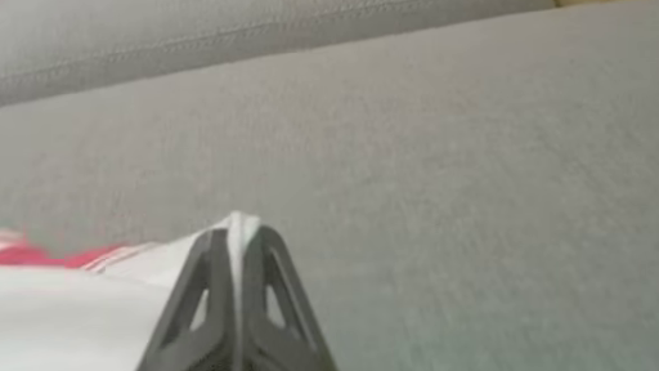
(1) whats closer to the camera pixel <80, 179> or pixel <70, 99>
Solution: pixel <80, 179>
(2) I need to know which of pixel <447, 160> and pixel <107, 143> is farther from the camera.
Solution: pixel <107, 143>
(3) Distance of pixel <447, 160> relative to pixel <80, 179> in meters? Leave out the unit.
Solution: 0.155
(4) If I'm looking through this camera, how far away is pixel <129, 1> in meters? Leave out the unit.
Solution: 0.546
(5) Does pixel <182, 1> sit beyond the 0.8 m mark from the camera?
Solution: no
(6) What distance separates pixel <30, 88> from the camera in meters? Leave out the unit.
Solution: 0.511
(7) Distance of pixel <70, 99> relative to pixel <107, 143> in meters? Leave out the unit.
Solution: 0.093
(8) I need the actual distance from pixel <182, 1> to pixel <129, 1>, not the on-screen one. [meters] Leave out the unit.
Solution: 0.051
